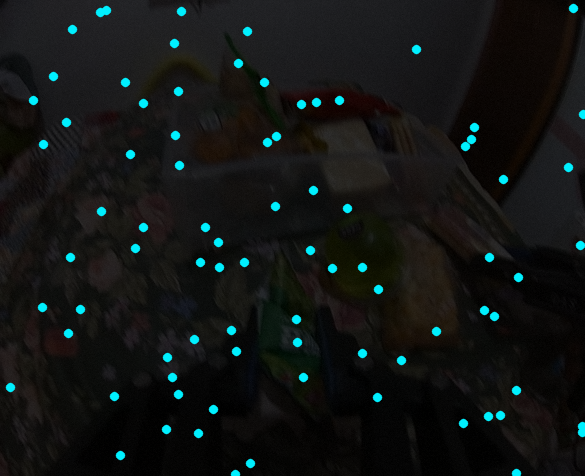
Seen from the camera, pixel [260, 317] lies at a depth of 10.1 centimetres.
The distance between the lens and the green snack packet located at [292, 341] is 9.2 centimetres.
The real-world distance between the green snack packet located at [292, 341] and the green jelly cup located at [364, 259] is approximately 6.7 centimetres.
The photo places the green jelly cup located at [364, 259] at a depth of 13.8 centimetres.
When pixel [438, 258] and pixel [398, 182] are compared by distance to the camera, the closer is pixel [438, 258].
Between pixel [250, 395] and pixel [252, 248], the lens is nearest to pixel [250, 395].
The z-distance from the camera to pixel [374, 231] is 13.9 centimetres.
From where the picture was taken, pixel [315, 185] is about 16.5 centimetres away.
